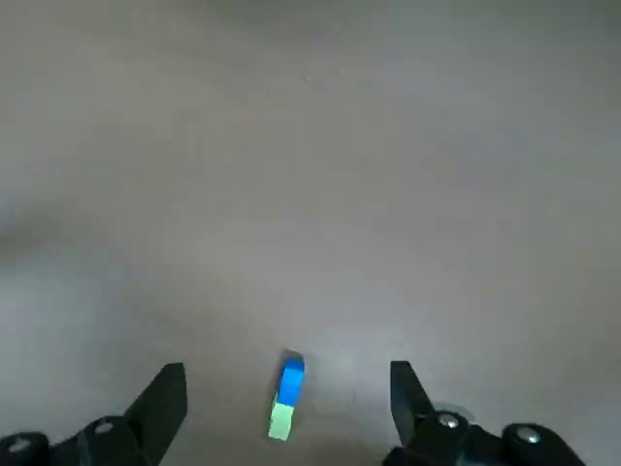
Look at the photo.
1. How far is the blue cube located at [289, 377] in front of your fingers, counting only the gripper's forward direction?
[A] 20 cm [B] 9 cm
[A] 20 cm
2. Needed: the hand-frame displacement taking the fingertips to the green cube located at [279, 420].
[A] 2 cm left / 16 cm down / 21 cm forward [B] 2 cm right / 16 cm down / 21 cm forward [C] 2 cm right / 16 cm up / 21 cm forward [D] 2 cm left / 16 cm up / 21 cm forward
[A] 2 cm left / 16 cm down / 21 cm forward
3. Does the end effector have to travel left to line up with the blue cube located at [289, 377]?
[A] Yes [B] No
[A] Yes
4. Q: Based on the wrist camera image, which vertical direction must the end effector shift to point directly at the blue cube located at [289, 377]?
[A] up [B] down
[B] down
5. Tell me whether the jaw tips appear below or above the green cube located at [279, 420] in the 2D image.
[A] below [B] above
[B] above
